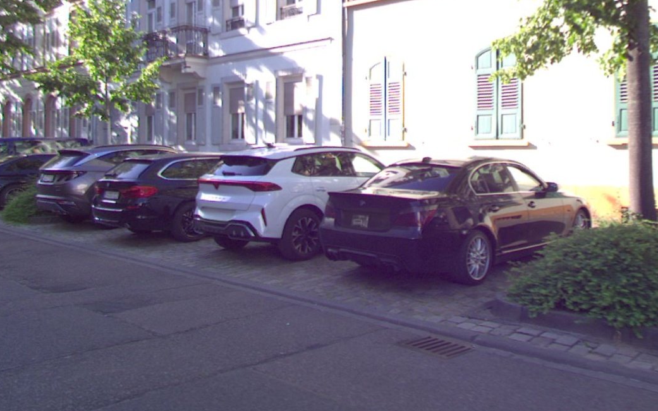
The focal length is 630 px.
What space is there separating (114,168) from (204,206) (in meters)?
2.71

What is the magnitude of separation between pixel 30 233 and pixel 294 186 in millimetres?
6226

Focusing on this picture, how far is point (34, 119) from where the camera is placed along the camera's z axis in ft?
101

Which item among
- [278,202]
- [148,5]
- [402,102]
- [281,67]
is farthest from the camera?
[148,5]

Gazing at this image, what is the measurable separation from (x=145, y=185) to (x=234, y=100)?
10118 millimetres

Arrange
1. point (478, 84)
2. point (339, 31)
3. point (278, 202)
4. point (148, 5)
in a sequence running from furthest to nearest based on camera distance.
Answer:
1. point (148, 5)
2. point (339, 31)
3. point (478, 84)
4. point (278, 202)

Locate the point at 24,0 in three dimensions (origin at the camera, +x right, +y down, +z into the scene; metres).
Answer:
(-11.75, -7.77, 24.81)

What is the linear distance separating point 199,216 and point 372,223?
306cm

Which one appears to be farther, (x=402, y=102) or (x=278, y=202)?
(x=402, y=102)

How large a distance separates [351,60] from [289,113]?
3.04m

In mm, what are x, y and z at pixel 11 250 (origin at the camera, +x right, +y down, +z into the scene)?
(-4859, 651, 10259)

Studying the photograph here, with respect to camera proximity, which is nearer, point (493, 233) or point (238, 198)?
point (493, 233)

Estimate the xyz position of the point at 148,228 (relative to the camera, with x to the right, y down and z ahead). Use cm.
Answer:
(-285, 33, 1040)

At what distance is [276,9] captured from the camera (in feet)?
59.5

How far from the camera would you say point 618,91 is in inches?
444

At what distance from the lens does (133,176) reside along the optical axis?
1040cm

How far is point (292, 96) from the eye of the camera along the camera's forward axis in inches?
714

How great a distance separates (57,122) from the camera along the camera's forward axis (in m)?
29.0

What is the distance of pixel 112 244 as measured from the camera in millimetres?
10841

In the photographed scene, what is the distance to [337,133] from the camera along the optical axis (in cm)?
1659

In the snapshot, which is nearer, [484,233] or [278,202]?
[484,233]

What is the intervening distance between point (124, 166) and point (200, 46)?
1094 centimetres

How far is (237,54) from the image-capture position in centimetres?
1938
